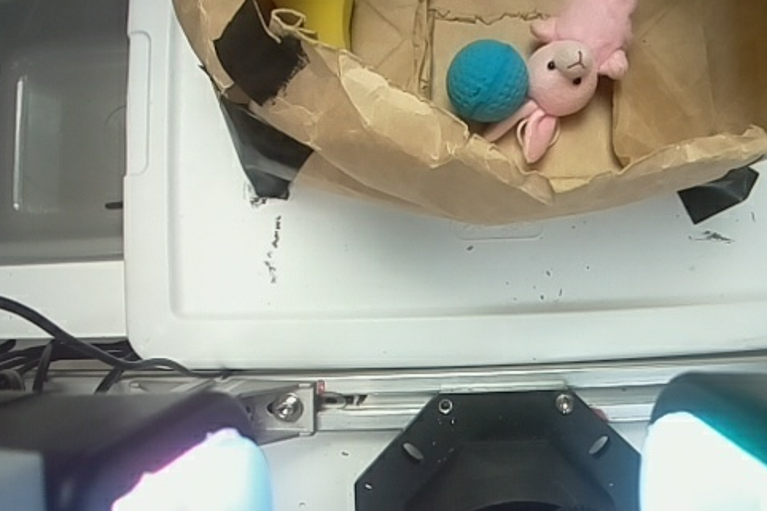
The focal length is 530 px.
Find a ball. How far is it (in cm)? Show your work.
Location: (487, 75)
Edges: (487, 40), (487, 121)
Size in the image = 121 - 40 = 81 px
Real size ≈ 3.9 cm
Depth = focal length × real size / size in the image = 530 × 3.9 / 81 = 25.5 cm
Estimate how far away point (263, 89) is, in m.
0.17
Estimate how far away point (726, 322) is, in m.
0.27
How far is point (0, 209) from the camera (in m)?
0.33
